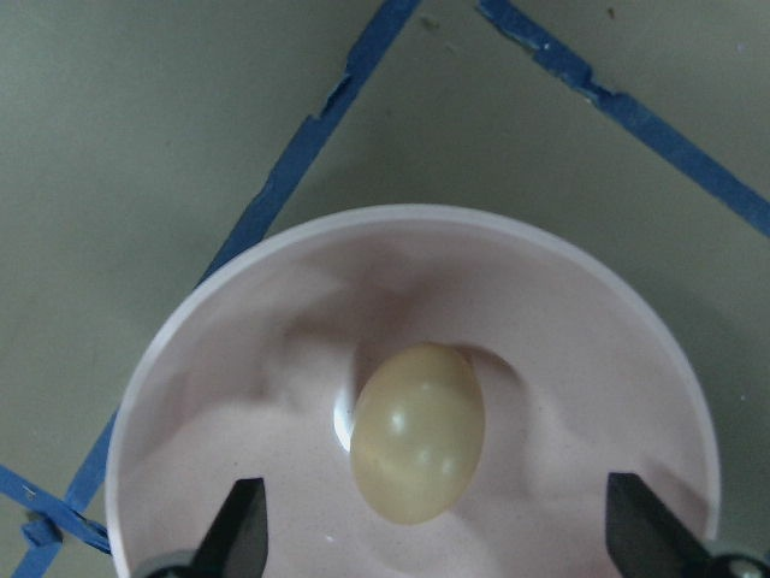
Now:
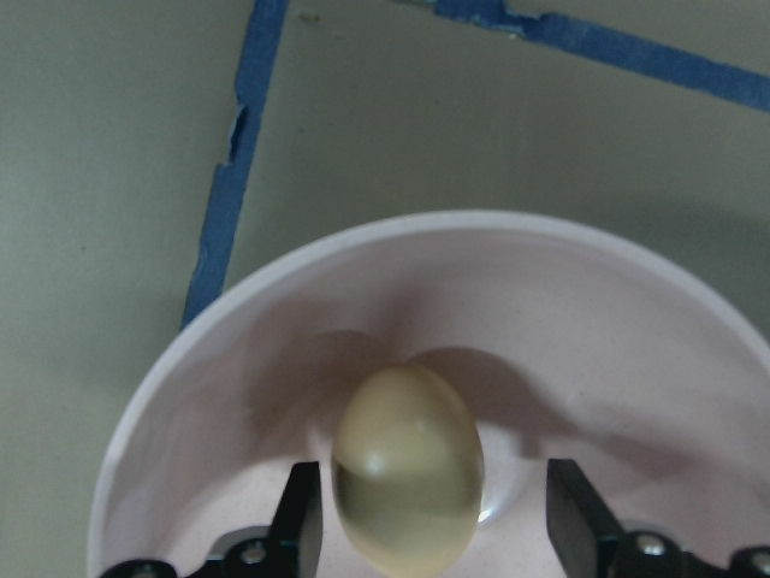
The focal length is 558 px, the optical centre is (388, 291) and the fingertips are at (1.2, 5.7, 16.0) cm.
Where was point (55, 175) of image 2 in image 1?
[169, 72]
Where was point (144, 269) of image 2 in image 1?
[214, 180]
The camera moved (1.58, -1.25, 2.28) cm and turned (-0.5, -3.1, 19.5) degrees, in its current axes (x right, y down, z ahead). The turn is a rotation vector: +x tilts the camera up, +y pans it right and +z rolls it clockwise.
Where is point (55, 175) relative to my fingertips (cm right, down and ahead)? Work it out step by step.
Same point in image 1: (169, 72)
Lens distortion: small
Without the rotation = (169, 72) rotated by (0.5, 3.1, -19.5) degrees = (142, 151)
Disparity in x = 142 − 55 = 87 px
Pixels from centre = 142 − 388 = -246 px
Depth = (focal length × move right − pixels from centre × move ahead) / disparity = (558 × 1.58 − (-246) × 2.28) / 87 = (881.64 − (-560.88)) / 87 = 1442.52 / 87 = 16.6 cm
Right of the camera = (x − centre x) × depth / focal length = (55 − 388) × 16.6 / 558 = -9.9 cm
Down from the camera = (y − centre y) × depth / focal length = (175 − 291) × 16.6 / 558 = -3.5 cm
From the fingertips = (right, down, depth) − fingertips = (-9.9, -3.5, 16.6) − (1.2, 5.7, 16.0) = (-11.1, -9.2, 0.6) cm
Between the fingers? no
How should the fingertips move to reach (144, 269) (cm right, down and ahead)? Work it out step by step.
Same point in image 1: (214, 180)
Lens distortion: small
Without the rotation = (214, 180) rotated by (0.5, 3.1, -19.5) degrees = (219, 235)
Disparity in x = 219 − 144 = 75 px
Pixels from centre = 219 − 388 = -169 px
Depth = (focal length × move right − pixels from centre × move ahead) / disparity = (558 × 1.58 − (-169) × 2.28) / 75 = (881.64 − (-385.32)) / 75 = 1266.96 / 75 = 16.9 cm
Right of the camera = (x − centre x) × depth / focal length = (144 − 388) × 16.9 / 558 = -7.4 cm
Down from the camera = (y − centre y) × depth / focal length = (269 − 291) × 16.9 / 558 = -0.7 cm
From the fingertips = (right, down, depth) − fingertips = (-7.4, -0.7, 16.9) − (1.2, 5.7, 16.0) = (-8.6, -6.4, 0.9) cm
Between the fingers? no
